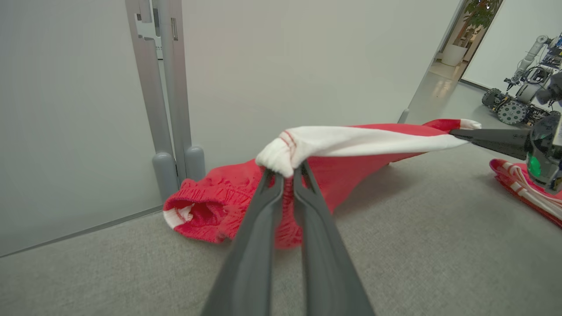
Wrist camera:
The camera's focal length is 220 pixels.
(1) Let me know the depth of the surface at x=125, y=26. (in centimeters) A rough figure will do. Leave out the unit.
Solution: 32
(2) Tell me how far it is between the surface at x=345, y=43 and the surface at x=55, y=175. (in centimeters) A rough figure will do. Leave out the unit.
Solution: 71
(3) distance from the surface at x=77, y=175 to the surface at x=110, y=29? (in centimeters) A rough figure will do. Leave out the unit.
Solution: 28
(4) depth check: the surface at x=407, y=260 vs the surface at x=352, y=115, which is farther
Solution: surface at x=352, y=115
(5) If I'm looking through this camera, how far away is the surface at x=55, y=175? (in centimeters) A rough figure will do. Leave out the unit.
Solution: 38
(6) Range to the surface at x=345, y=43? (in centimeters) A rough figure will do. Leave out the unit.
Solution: 56
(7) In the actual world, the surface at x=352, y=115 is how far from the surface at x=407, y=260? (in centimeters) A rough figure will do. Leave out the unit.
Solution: 62
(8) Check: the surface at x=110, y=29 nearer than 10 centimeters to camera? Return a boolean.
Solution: false
